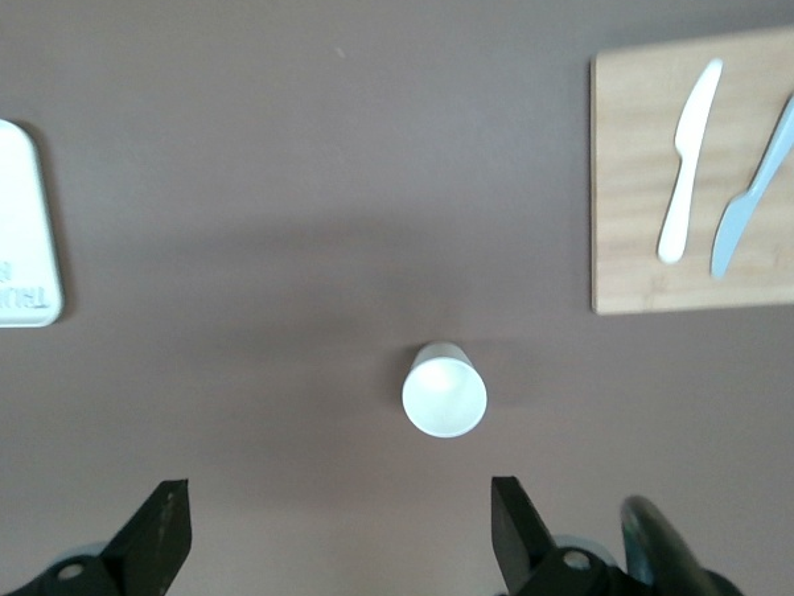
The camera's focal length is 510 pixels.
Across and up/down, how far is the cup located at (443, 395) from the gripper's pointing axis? 7.9 cm to the right and 7.0 cm down
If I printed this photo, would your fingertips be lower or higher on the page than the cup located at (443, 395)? lower
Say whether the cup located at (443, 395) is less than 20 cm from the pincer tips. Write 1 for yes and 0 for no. 0
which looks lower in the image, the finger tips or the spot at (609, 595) the spot at (609, 595)
